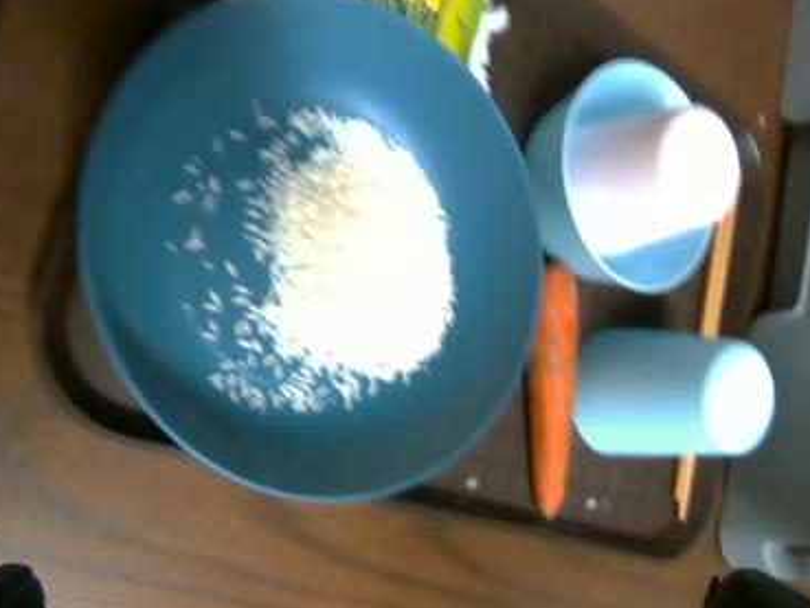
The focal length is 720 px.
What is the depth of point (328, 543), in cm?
33.0
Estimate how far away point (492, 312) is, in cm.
33.4
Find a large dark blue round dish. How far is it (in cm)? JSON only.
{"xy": [279, 49], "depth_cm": 29.9}
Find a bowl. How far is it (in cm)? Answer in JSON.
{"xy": [626, 88], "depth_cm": 37.4}
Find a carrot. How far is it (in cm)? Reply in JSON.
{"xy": [558, 323], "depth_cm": 36.5}
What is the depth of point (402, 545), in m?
0.350
